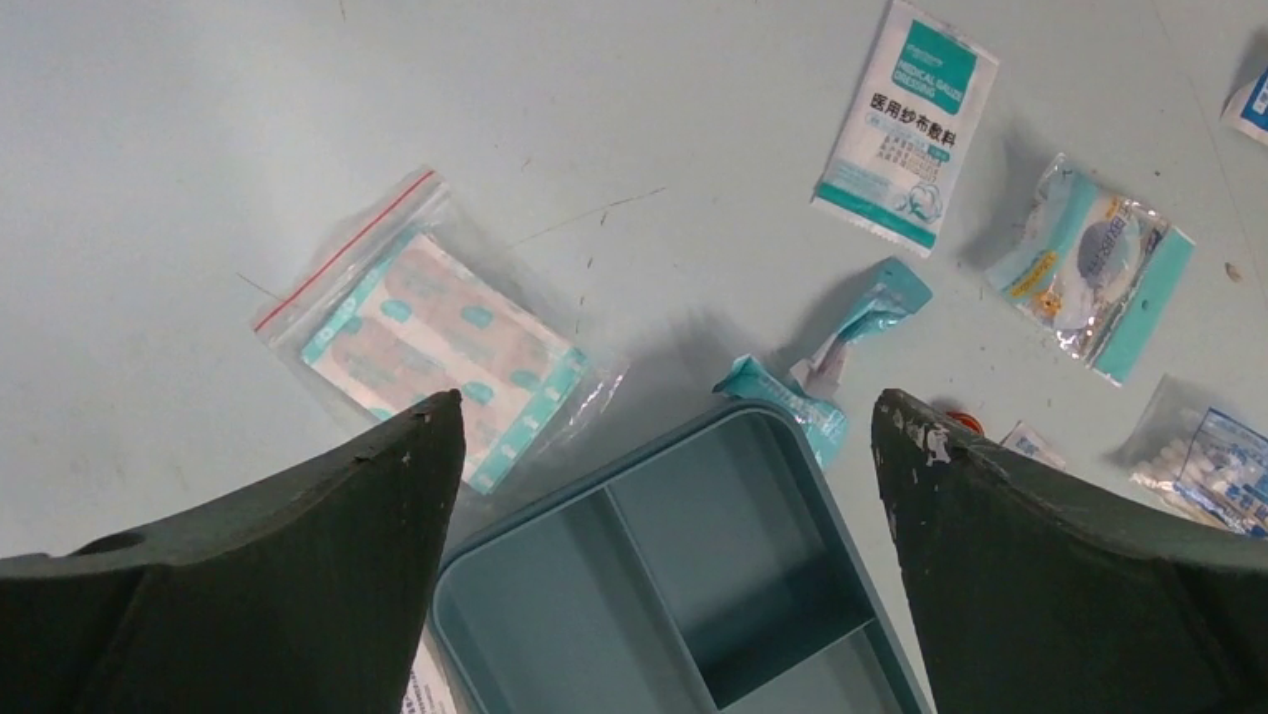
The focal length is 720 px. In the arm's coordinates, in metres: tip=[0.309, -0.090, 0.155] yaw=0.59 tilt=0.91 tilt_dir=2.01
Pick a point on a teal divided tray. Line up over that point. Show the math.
Teal divided tray: pixel (664, 596)
Going straight down, the gripper lands at: (603, 371)
Error right in the image: about 0.025 m
Error up in the image: about -0.095 m
Image right, in the arm's axes = (cos(yaw), sin(yaw)) = (cos(0.59), sin(0.59)) = (0.831, 0.556)
Image up, in the arm's axes = (-sin(yaw), cos(yaw)) = (-0.556, 0.831)
Move = error right * image right + error up * image up = 0.025 * (0.831, 0.556) + (-0.095) * (-0.556, 0.831) = (0.074, -0.065) m
New position = tip + move = (0.309, -0.090) + (0.074, -0.065) = (0.383, -0.155) m
Distance to move = sqrt(0.074^2 + (-0.065)^2) = 0.098 m
Lined up before moving (within 0.02 m)? 0.098 >= 0.02, so no
